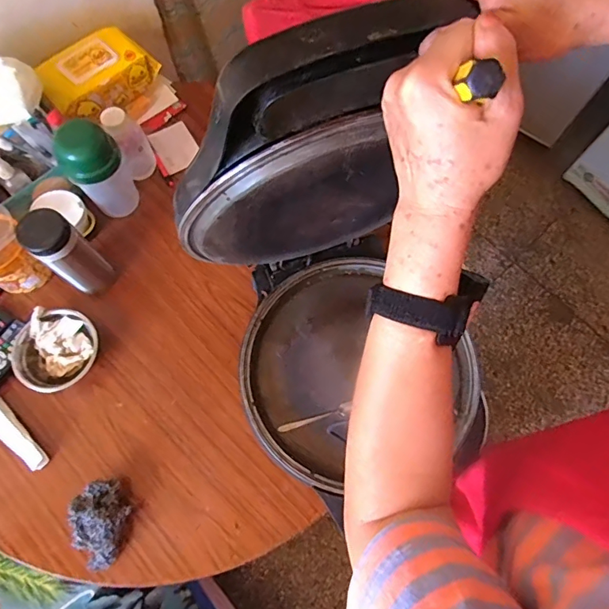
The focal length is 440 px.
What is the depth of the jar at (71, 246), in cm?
67.7
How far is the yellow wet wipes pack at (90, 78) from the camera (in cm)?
80.7
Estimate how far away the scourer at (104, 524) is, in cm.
61.5
